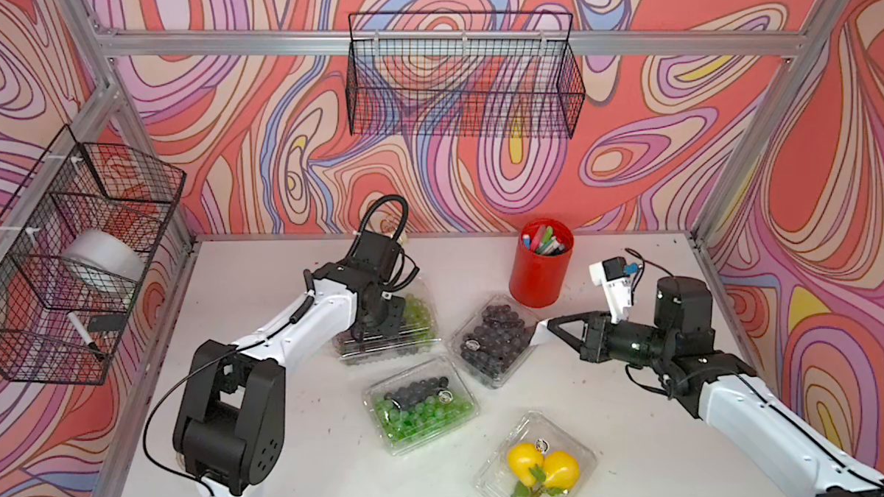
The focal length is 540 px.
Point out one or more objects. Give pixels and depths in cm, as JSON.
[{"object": "red plastic cup", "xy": [542, 255], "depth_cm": 104.7}, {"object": "white tape roll in basket", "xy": [107, 252], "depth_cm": 75.4}]
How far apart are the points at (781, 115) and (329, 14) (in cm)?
83.4
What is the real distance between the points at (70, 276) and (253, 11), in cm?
51.1
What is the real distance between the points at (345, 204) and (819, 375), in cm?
94.9
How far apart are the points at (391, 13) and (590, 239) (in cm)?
65.0
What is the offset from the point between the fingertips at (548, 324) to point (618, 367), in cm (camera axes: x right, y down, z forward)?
8.3, 5.6, -6.7
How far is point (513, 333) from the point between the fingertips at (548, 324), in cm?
16.8
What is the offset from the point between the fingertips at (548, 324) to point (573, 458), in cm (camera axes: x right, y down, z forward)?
4.6, 21.4, 2.7
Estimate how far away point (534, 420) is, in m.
0.890
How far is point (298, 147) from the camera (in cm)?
109.5
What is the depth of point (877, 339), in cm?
79.0
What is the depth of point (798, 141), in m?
0.969
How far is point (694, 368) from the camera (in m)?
0.622
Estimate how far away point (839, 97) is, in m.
0.854
